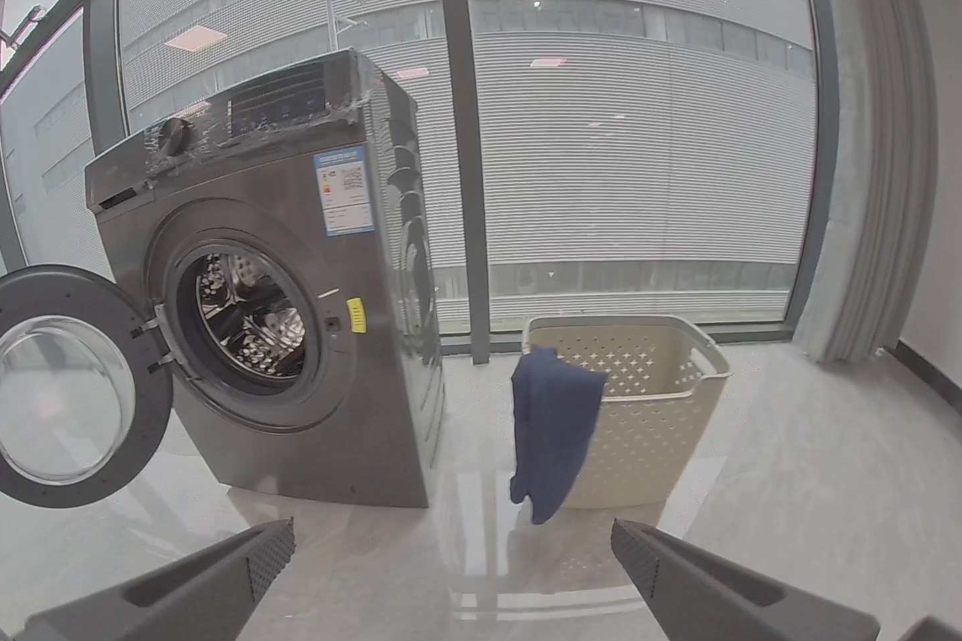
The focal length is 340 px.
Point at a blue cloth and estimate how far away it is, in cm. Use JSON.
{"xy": [556, 394], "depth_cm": 50.1}
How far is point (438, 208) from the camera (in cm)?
110.1
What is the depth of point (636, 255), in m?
1.157
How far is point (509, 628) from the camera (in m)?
0.487
